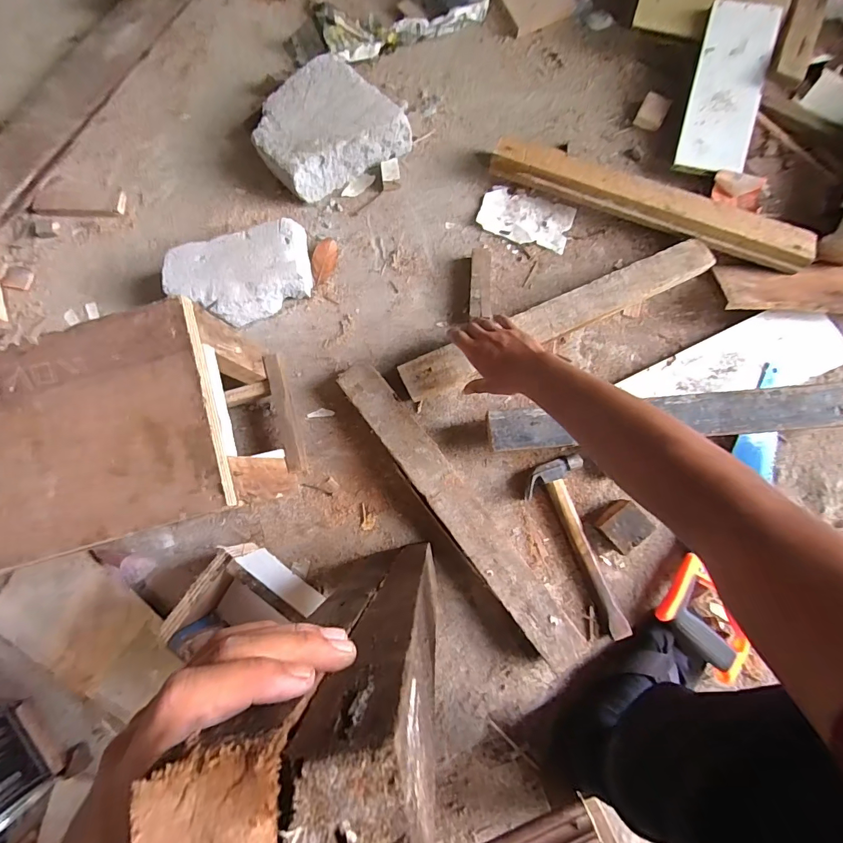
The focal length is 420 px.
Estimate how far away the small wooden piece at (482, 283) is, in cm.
65.2
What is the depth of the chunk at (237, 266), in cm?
64.7
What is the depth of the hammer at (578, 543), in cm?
59.0
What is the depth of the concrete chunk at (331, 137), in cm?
67.8
